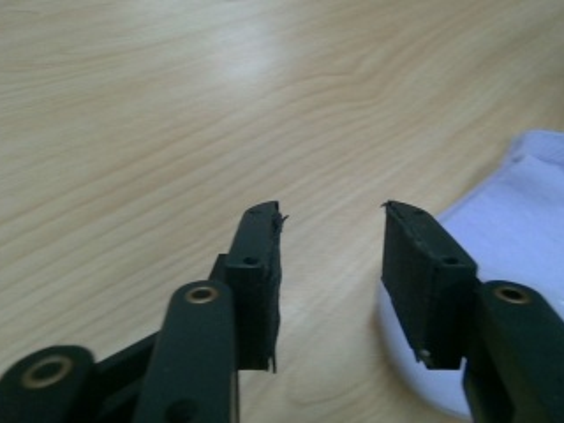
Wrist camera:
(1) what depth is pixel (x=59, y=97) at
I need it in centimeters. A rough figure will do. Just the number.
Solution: 21
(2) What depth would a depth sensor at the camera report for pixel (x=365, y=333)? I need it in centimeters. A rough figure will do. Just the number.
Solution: 15
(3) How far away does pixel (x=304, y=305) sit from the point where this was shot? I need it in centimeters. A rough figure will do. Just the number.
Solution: 16
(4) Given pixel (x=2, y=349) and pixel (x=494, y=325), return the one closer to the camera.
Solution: pixel (x=494, y=325)
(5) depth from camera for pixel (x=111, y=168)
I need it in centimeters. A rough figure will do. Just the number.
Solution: 19
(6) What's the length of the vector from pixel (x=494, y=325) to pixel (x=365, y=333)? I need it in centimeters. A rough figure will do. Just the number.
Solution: 9
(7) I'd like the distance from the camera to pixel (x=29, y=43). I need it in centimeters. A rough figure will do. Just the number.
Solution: 24
